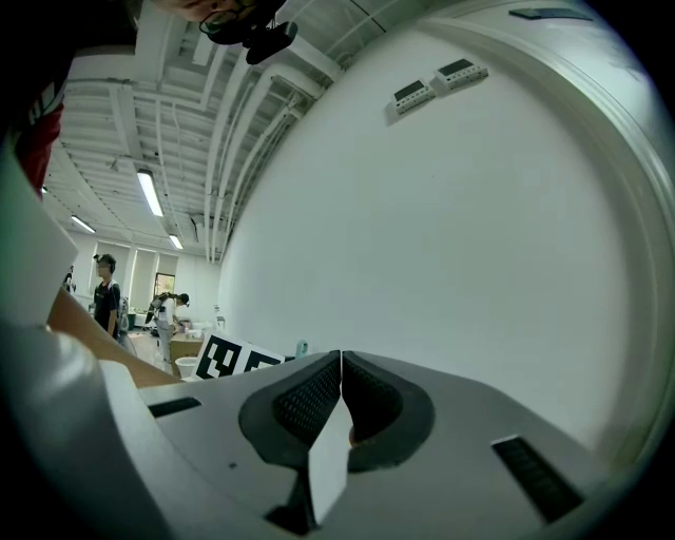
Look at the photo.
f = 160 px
The 3D distance between the spot at (205,173) and the spot at (327,234) comes to 100 inches.
Of the spot at (486,236) and the spot at (278,282), nearest the camera position is the spot at (486,236).
The distance from the camera to the spot at (203,216) is 97 inches.
Checking the spot at (327,234) against the spot at (402,253), the farther from the camera turns out to be the spot at (327,234).
Depth comparison of the spot at (205,173) and the spot at (367,285): the farther is the spot at (205,173).
The distance from the spot at (486,236) to the spot at (402,253) is 4 inches.
Taking depth into account, the spot at (203,216) and the spot at (367,285) are 146 inches apart.
